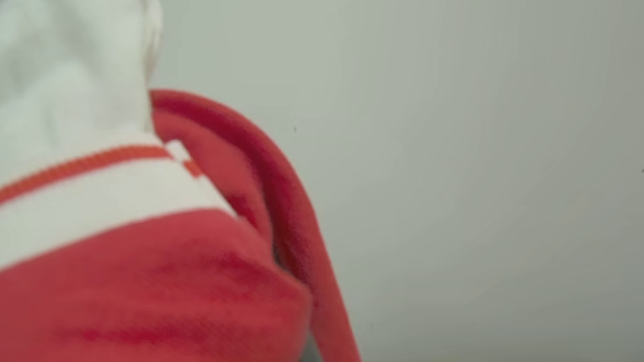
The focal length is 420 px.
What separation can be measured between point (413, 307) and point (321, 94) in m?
0.388

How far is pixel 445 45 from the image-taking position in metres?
0.648

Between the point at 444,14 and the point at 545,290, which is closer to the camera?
the point at 444,14

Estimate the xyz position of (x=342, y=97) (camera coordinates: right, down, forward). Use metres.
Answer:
(0.025, -0.124, 0.644)

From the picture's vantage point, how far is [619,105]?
693mm

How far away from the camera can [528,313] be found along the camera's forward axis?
749 mm

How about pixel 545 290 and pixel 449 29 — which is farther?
pixel 545 290

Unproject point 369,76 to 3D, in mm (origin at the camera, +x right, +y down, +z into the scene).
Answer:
(63, -152, 644)

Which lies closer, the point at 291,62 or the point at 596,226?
the point at 291,62

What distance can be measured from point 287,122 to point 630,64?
0.501 meters

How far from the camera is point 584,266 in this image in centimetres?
74.1

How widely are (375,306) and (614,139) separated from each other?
1.448 ft

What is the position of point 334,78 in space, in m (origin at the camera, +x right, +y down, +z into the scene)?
(0.014, -0.150, 0.638)

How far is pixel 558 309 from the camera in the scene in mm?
754

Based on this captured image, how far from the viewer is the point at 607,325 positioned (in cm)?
76.9

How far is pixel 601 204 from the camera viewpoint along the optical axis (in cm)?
72.1

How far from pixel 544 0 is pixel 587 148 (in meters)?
0.227

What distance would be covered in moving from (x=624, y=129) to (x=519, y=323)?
34.3cm

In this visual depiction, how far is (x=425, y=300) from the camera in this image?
722 millimetres

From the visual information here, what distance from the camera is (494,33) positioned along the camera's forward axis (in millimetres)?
653

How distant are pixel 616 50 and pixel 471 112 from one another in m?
0.217
